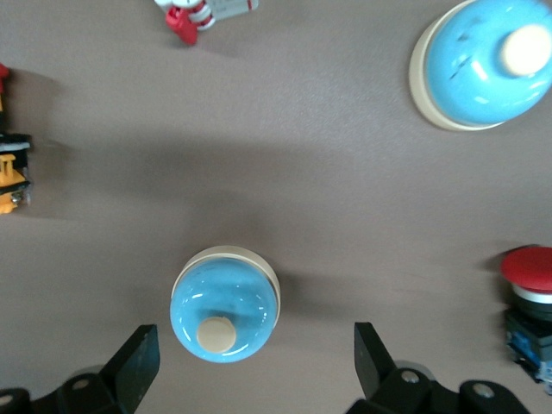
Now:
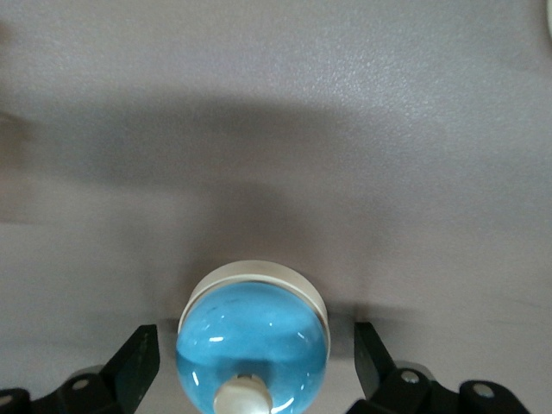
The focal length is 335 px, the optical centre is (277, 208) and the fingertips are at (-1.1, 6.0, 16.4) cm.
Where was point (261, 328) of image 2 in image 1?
[229, 288]
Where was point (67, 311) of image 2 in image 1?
[93, 285]
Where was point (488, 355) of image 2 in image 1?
[394, 315]
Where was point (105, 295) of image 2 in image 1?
[121, 272]
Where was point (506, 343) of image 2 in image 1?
[406, 306]
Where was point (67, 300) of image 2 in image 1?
[93, 276]
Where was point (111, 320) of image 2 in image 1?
[129, 292]
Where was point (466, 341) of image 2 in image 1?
[378, 304]
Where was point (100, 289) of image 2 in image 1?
[117, 268]
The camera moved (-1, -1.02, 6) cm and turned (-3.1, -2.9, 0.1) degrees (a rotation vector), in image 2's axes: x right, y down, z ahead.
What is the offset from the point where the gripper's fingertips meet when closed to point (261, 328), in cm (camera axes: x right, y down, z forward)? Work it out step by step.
Same point in image 1: (229, 288)
Lens distortion: small
With the camera's turn undone = (229, 288) rotated by (3.1, 2.9, -0.1) degrees = (247, 269)
Parallax in y = 269 − 328 = -59 px
Pixels from centre = 269 − 208 = 61 px
Depth = (focal length × move down − pixels from centre × move ahead) ÷ parallax = (335 × (-1.02) − 61 × 6) ÷ (-59) = (-341.7 − 366) ÷ (-59) = -707.7 ÷ (-59) = 12.0 cm
Right of the camera = (x − centre x) × depth ÷ focal length = (261 − 277) × 12.0 ÷ 335 = -0.6 cm
Down from the camera = (y − centre y) × depth ÷ focal length = (328 − 208) × 12.0 ÷ 335 = 4.3 cm
From the fingertips = (right, down, depth) − fingertips = (-0.6, 4.3, 12.0) − (-1.1, 6.0, 16.4) = (0.5, -1.7, -4.4) cm
Between the fingers? no
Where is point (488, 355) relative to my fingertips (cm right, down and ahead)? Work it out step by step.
Same point in image 1: (394, 315)
Lens distortion: small
With the camera's turn undone = (394, 315) rotated by (3.1, 2.9, -0.1) degrees = (412, 297)
Parallax in x = 412 − 488 = -76 px
Pixels from centre = 412 − 277 = 135 px
Depth = (focal length × move right − pixels from centre × move ahead) ÷ parallax = (335 × (-1) − 135 × 6) ÷ (-76) = (-335 − 810) ÷ (-76) = -1145 ÷ (-76) = 15.1 cm
Right of the camera ≈ 9.7 cm
Down from the camera ≈ 6.7 cm
From the fingertips = (right, down, depth) − fingertips = (9.7, 6.7, 15.1) − (-1.1, 6.0, 16.4) = (10.8, 0.7, -1.3) cm
Between the fingers? no
